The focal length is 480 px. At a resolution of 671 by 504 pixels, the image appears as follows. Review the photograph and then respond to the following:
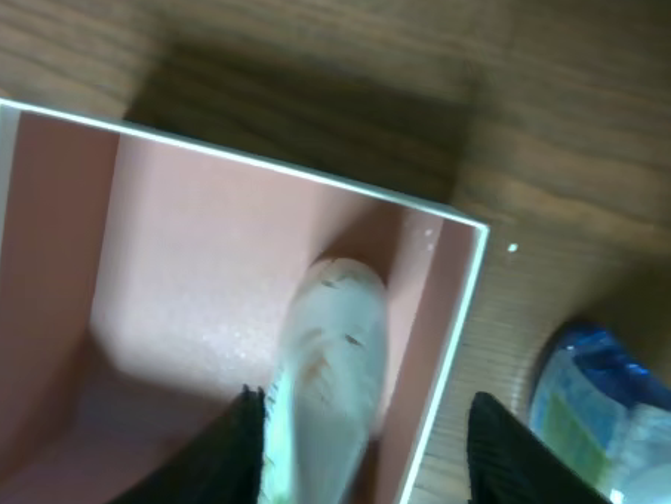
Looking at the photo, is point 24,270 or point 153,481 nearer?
point 153,481

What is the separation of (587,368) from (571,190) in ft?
0.32

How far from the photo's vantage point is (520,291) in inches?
10.74

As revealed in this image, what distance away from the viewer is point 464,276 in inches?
7.38

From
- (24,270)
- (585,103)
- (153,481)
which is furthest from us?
(585,103)

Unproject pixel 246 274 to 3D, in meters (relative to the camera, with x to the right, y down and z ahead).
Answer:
(-0.051, 0.013, 0.283)

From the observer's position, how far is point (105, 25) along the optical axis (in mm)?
265

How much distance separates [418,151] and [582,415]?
0.512 feet

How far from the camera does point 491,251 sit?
0.27 metres

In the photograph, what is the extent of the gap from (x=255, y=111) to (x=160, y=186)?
0.225 feet

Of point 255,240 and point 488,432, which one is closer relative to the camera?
point 488,432

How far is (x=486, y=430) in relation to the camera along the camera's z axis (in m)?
0.08

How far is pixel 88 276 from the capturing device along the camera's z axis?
0.922 ft

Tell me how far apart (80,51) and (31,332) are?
151mm

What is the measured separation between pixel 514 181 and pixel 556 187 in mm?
24

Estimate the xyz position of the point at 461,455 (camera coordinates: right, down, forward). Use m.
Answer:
(0.079, 0.127, 0.293)

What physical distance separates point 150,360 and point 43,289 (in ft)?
0.25

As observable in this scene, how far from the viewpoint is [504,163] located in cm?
26.1

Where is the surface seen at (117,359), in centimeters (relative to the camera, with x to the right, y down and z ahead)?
(-13.1, 6.5, 29.8)

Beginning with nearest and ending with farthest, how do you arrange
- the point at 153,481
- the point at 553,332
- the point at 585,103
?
the point at 153,481 < the point at 585,103 < the point at 553,332

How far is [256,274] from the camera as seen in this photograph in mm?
282

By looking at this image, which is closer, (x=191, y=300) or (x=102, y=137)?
(x=102, y=137)

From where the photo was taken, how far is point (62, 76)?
0.890 feet
